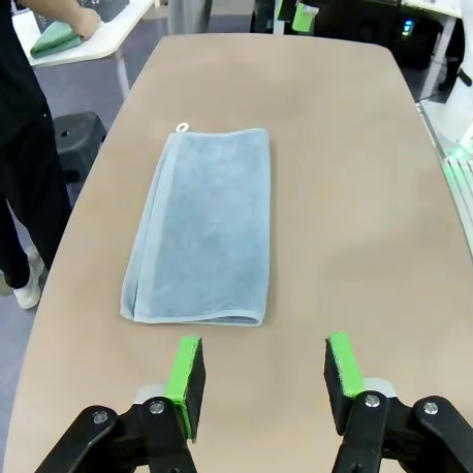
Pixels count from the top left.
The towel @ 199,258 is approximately 18.1 cm in width.
